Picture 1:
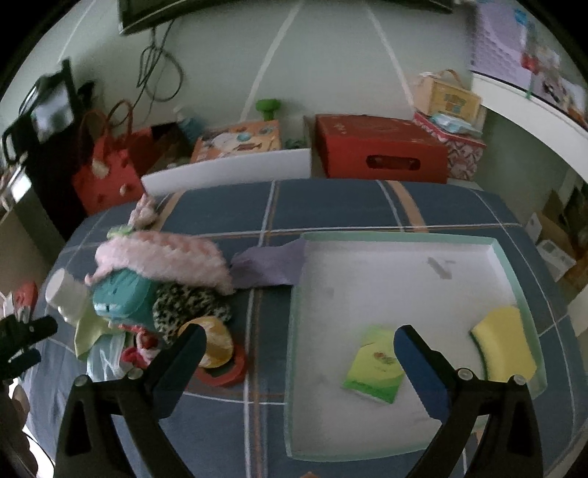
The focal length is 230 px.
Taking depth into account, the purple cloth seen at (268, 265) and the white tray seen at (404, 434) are 8 inches apart.
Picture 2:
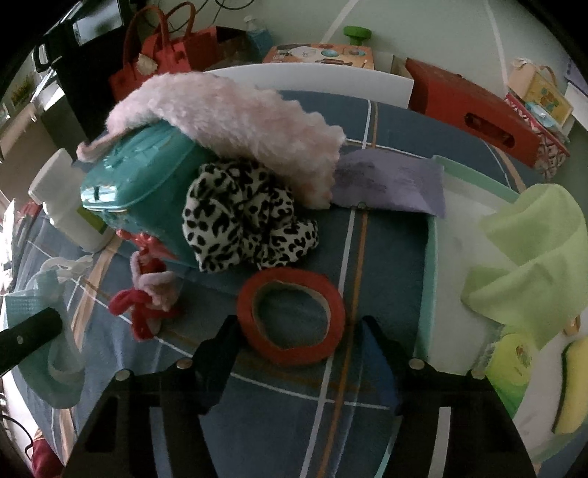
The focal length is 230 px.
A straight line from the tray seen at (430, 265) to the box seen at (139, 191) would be 6 inches long.
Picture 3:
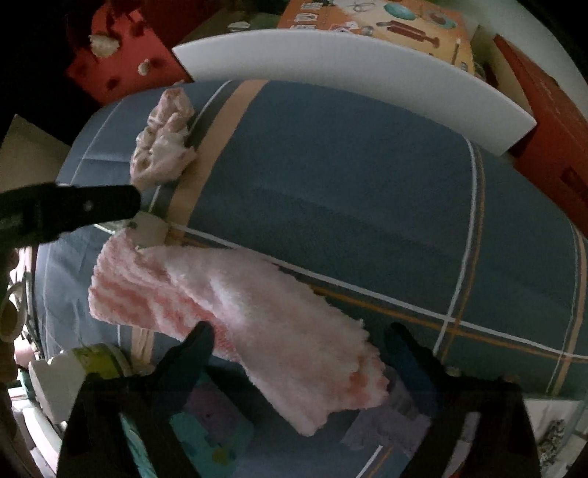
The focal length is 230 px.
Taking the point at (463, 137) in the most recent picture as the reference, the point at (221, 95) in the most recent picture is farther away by 1 inch.
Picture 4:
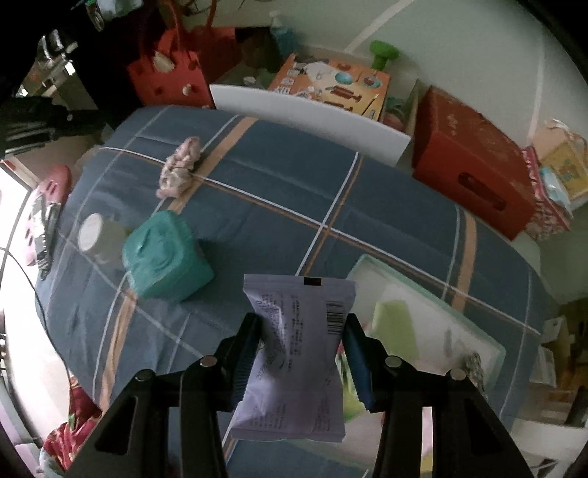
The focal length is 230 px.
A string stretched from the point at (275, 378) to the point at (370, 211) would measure 10 inches.
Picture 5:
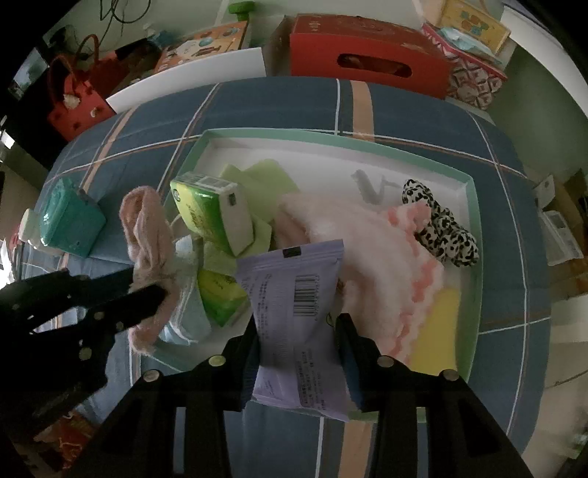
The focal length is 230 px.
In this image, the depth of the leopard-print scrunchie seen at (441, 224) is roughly 6 inches.
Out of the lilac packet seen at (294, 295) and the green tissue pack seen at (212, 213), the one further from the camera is the green tissue pack.
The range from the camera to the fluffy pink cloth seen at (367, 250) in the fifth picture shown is 5 inches.
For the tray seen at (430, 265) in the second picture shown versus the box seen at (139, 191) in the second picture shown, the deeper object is the tray.
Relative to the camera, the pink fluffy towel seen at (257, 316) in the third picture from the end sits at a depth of 4 inches.
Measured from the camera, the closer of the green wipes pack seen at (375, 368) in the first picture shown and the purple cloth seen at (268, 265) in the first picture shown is the green wipes pack.
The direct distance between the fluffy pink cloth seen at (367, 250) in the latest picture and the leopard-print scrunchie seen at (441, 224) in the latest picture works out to 4 inches.
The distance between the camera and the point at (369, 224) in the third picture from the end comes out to 5 inches.
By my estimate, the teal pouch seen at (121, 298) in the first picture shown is 6 inches from the camera.
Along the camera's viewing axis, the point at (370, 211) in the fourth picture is 12 inches out.
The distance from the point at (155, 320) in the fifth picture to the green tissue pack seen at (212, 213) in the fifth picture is 3 inches.
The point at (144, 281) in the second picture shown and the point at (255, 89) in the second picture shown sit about 4 inches from each other.
